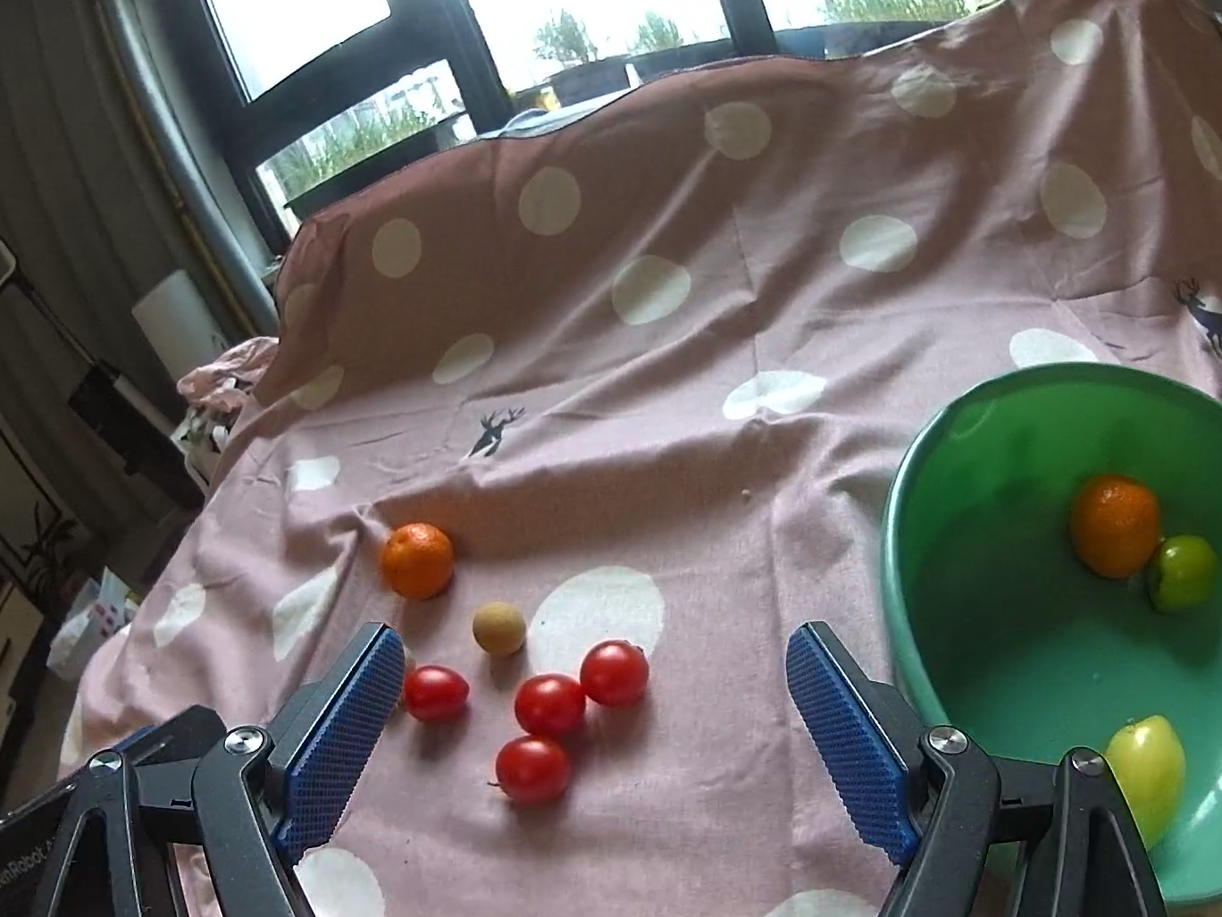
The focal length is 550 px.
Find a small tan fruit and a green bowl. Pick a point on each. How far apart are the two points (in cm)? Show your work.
Small tan fruit: at (500, 628), depth ≈ 24.9 cm
Green bowl: at (897, 526), depth ≈ 14.1 cm
Gap across the image ≈ 14.3 cm
Depth gap = 24.9 - 14.1 = 10.8 cm
Distance = sqrt(gap across the image^2 + depth gap^2) = sqrt(14.3^2 + 10.8^2) = 17.9 cm
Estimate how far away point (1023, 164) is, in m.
0.32
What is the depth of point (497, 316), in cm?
53.3
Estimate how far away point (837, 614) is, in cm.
18.4
